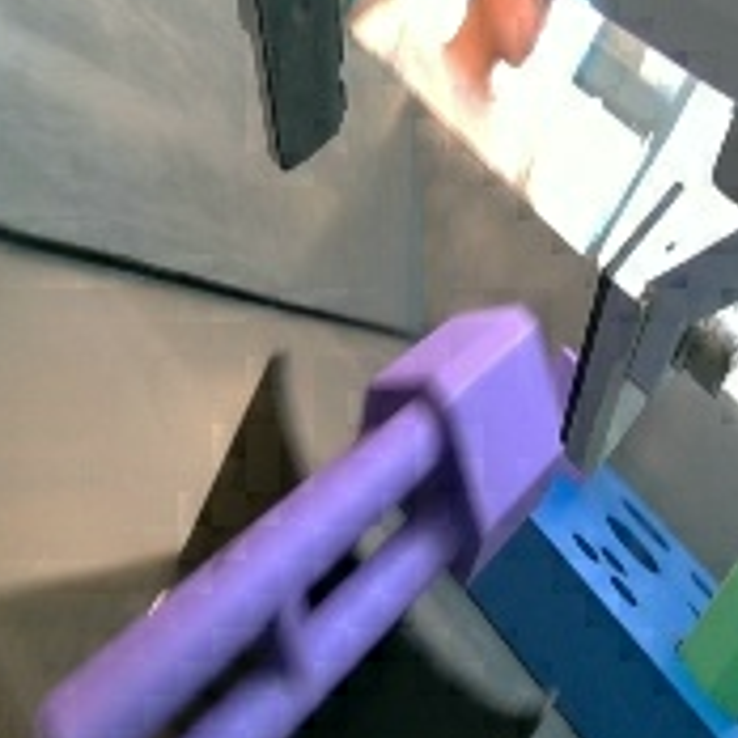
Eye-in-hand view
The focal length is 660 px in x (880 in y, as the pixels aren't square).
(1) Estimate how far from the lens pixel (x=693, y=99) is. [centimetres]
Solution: 125.4cm
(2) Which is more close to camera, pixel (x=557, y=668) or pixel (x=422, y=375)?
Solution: Pixel (x=422, y=375)
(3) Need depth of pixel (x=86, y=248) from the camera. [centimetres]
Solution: 35.8cm
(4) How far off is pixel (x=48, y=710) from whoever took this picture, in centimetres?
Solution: 13.3cm
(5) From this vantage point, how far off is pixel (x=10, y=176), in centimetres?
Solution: 32.7cm
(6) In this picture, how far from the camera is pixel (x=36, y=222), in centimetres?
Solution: 33.5cm
